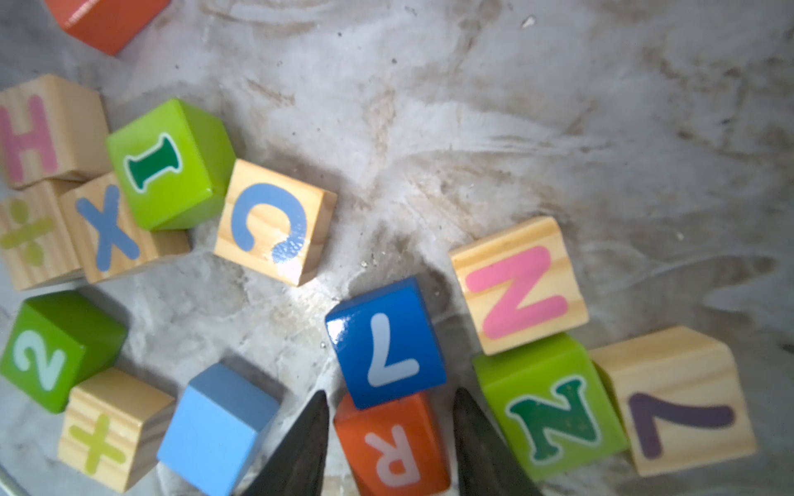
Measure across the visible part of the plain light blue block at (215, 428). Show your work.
Physical size ≈ 3.0 cm
Opposite edges: (178, 406), (256, 453)
Apparent size = √((256 - 178)² + (453 - 406)²) = 91 px
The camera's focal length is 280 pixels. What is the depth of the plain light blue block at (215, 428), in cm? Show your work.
Depth = focal length × physical size / apparent size = 280 × 3.0 / 91 = 9.2 cm
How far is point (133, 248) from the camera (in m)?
0.091
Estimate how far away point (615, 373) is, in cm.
7.8
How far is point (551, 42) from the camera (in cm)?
8.4
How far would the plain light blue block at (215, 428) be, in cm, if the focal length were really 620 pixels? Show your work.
Depth = focal length × physical size / apparent size = 620 × 3.0 / 91 = 20.4 cm
